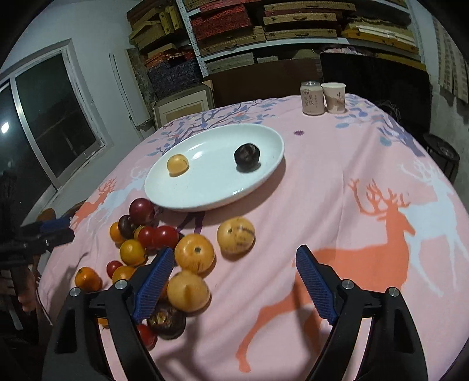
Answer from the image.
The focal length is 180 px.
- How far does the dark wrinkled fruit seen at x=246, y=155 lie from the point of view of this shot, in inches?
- 11.0 in
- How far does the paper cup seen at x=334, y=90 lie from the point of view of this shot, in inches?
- 14.3 in
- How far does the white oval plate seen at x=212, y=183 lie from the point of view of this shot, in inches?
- 11.6 in
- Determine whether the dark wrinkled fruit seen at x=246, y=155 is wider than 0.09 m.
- no
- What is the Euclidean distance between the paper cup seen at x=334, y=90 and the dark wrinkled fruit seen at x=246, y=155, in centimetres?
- 34.0 cm
